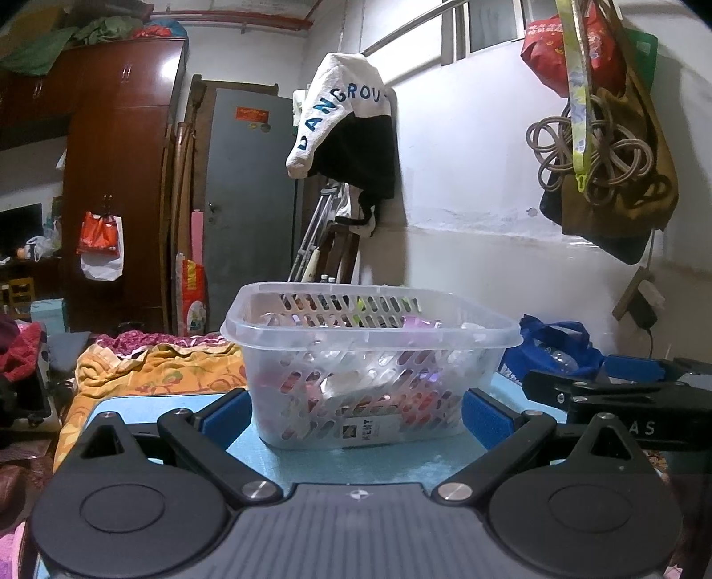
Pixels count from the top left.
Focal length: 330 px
### How far away does the blue table near 383,461 sit from the point where this was shot, in cm? Answer in a sentence.
That's 29.6 cm.

### How far away does the point at 284,338 sit from the point where this was shot, in cm? Answer in a sentence.
That's 24.3 cm.

### How far away does the point at 286,200 sit from the point where this was shot, in cm? Answer in a sentence.
That's 261.7 cm.

### How far away does the point at 306,394 sit from the point where this was shot, in cm? Answer in a sentence.
That's 27.8 cm.

### How far away does the point at 511,115 sit from the point where this was shot, in cm? Answer in a sentence.
That's 80.1 cm.

